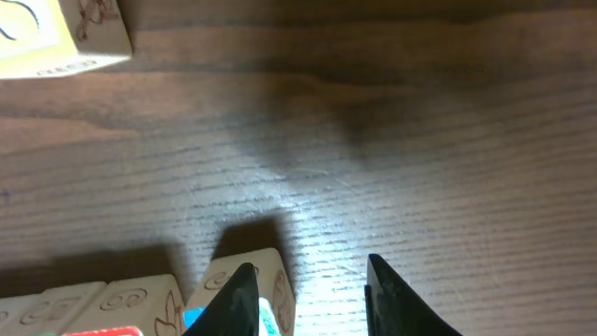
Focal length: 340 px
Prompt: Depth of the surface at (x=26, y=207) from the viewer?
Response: 5.4 inches

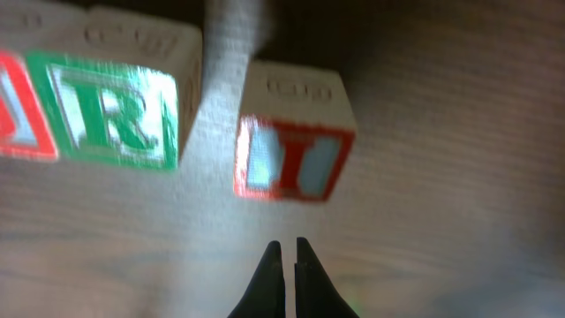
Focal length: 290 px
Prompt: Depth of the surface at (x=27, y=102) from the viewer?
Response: 2.5 inches

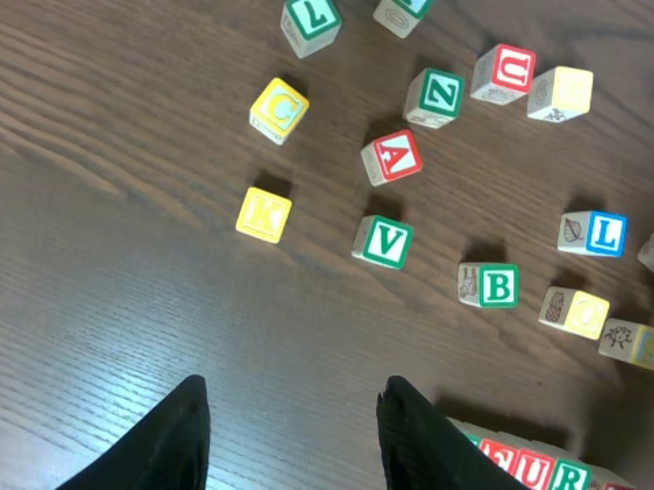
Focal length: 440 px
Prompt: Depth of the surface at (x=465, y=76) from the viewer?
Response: 13.8 inches

